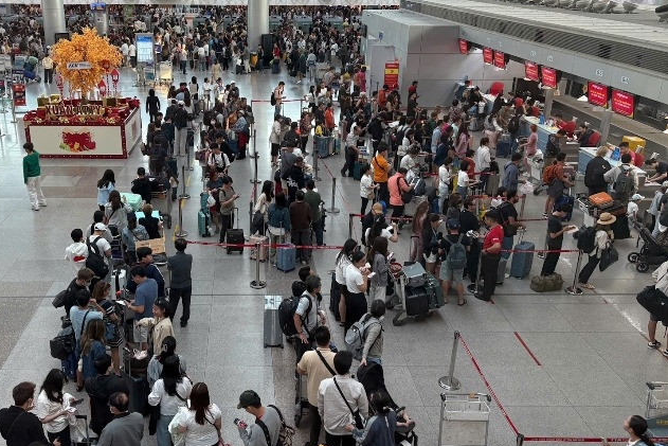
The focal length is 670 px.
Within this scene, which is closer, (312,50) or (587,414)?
(587,414)

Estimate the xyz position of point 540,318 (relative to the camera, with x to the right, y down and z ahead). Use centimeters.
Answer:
(307, 142, 994)

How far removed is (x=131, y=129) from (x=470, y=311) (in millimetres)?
11672

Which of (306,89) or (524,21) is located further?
(306,89)

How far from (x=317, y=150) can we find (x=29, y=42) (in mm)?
21896

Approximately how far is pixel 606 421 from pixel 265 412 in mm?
4322

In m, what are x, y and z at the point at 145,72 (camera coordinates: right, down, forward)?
(-7.86, -6.27, 27.95)

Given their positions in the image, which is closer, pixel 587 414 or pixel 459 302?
pixel 587 414

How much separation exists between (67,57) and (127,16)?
29.4 metres

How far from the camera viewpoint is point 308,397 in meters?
6.58

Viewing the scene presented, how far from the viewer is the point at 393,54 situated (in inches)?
1001

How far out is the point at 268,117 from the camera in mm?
22752

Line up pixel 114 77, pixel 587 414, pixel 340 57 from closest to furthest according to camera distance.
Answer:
pixel 587 414 < pixel 114 77 < pixel 340 57

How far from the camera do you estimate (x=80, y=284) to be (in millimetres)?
7635

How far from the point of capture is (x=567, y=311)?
401 inches

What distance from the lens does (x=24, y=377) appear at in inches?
312

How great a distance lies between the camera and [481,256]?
33.0 ft

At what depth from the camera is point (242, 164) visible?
17.0m

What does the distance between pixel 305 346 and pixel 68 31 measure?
3616 cm

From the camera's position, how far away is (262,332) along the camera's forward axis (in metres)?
9.16

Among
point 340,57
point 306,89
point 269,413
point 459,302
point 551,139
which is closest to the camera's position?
point 269,413

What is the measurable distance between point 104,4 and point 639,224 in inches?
1345

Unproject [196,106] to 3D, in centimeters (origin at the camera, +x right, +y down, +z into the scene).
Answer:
(-423, -358, 2059)
